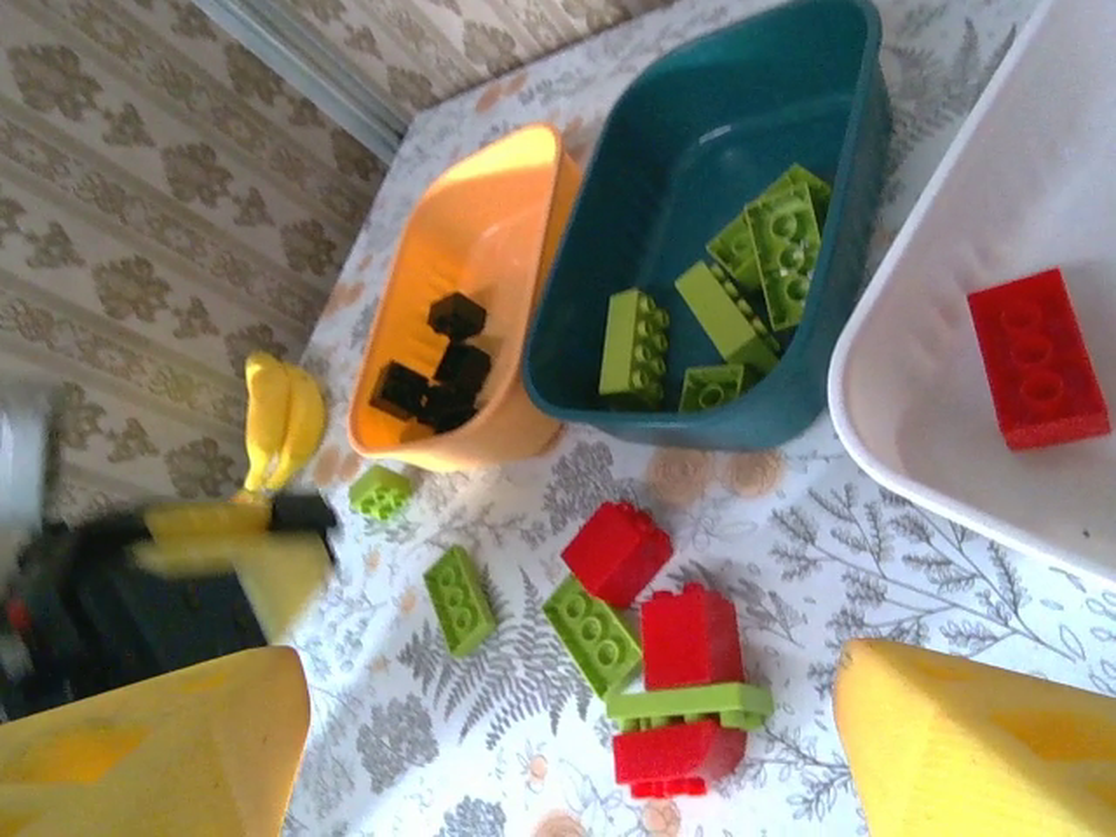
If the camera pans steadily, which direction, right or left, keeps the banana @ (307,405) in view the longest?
left
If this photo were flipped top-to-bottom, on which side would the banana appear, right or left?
left
